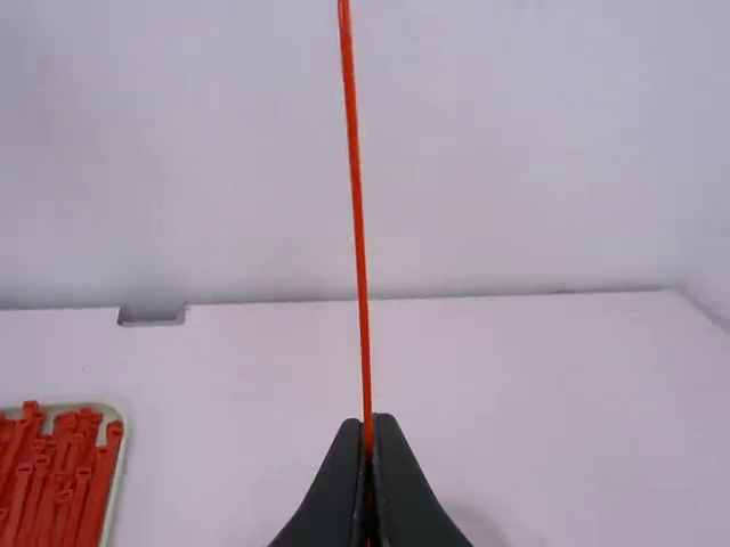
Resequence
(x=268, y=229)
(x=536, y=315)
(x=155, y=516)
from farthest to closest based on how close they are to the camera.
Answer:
(x=536, y=315)
(x=268, y=229)
(x=155, y=516)

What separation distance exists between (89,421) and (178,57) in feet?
1.01

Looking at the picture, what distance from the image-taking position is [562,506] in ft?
1.26

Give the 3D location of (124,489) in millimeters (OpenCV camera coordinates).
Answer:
(-180, 157, 330)

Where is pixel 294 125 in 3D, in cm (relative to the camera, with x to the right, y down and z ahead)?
(-6.9, -14.7, 43.0)

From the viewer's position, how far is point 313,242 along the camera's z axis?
517mm

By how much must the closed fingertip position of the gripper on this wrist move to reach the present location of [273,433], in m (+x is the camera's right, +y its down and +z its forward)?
(-0.082, 0.101, 0.296)

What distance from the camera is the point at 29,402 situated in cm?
34.9

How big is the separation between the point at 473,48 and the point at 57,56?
1.187 feet

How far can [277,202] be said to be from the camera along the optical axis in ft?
1.56

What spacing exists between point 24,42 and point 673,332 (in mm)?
797

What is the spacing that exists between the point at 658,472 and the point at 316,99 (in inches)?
19.21

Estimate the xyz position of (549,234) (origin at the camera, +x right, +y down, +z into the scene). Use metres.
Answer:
(0.252, -0.062, 0.616)

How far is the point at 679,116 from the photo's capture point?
55.3 centimetres

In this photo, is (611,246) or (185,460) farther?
(611,246)

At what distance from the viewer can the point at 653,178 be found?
605 mm

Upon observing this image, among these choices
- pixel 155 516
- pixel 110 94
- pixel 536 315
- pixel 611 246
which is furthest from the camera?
pixel 611 246

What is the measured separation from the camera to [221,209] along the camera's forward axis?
0.46 metres

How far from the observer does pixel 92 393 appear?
1.277ft

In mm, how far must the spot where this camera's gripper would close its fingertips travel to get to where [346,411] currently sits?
342

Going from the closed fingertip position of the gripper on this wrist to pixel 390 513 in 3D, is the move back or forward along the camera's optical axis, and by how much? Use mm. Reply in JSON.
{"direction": "back", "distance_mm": 37}

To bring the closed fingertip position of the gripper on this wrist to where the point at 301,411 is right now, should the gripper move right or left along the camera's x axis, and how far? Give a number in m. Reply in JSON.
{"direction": "left", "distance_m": 0.061}

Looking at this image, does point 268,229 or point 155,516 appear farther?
point 268,229

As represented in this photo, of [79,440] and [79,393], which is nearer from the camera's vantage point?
[79,440]

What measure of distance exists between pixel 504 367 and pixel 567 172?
25.8 cm

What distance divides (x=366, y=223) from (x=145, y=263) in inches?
9.66

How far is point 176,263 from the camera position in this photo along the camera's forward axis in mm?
485
